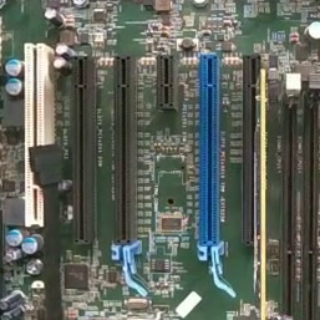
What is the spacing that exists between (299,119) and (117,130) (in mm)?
87

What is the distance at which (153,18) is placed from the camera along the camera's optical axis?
24.4 centimetres

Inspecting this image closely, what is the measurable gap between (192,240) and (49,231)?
2.66 inches

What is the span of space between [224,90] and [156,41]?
0.041 meters

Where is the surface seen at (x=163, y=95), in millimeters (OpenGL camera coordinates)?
(2, 30, -234)

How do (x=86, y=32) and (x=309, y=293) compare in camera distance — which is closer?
(x=309, y=293)

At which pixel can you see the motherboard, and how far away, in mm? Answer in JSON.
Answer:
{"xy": [160, 187], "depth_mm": 244}

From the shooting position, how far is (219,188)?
235mm

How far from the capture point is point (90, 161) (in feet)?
0.800

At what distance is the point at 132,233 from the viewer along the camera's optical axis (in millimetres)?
238

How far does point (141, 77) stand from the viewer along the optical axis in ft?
0.804

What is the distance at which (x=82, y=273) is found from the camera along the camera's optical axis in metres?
0.250

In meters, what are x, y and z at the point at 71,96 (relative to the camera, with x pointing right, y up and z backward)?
(-0.043, 0.031, -0.251)

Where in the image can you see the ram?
[263,213]

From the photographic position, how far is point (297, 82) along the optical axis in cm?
21.4

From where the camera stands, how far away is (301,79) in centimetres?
22.9

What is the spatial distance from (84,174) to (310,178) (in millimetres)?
108
